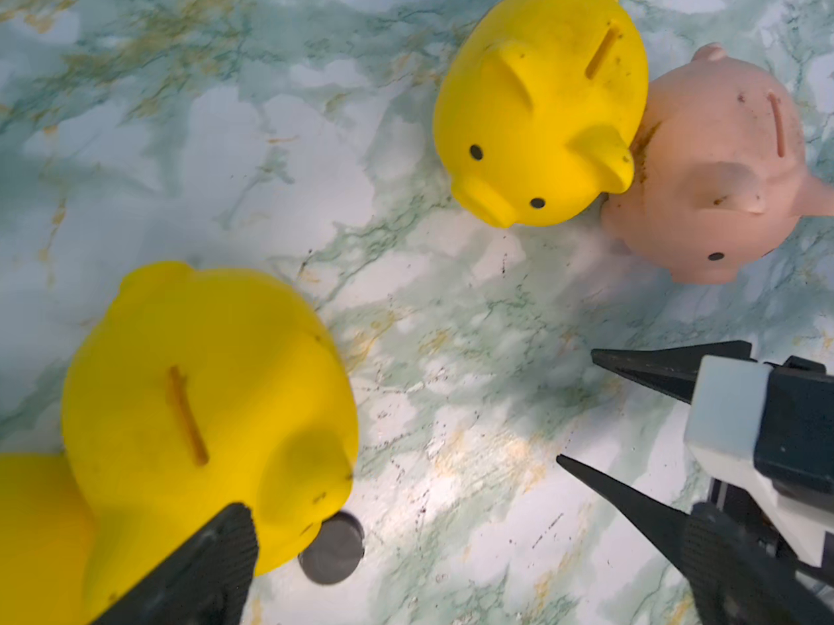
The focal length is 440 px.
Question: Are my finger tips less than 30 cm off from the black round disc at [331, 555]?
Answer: Yes

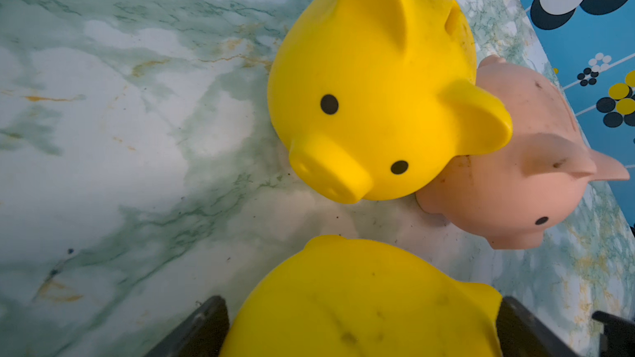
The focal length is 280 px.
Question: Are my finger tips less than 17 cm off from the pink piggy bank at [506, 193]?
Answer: Yes

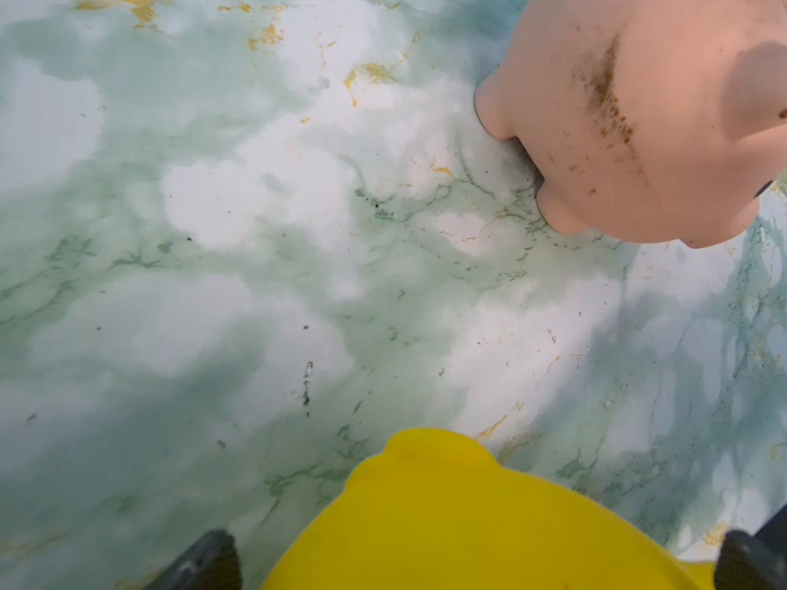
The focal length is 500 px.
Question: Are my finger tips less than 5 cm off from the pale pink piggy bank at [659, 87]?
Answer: No

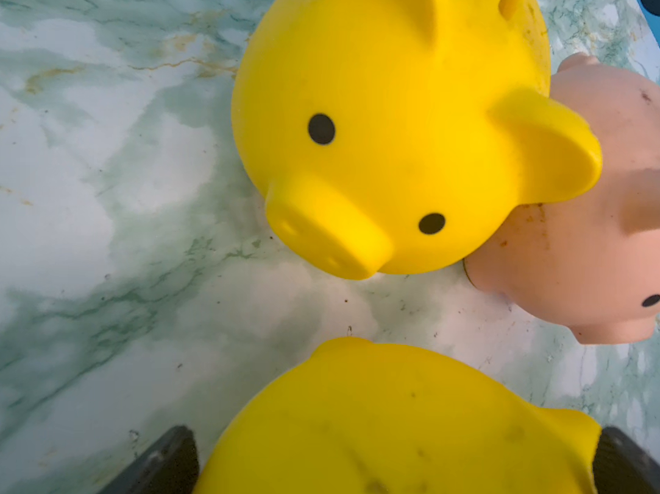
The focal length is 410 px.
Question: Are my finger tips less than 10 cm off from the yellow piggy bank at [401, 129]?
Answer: Yes

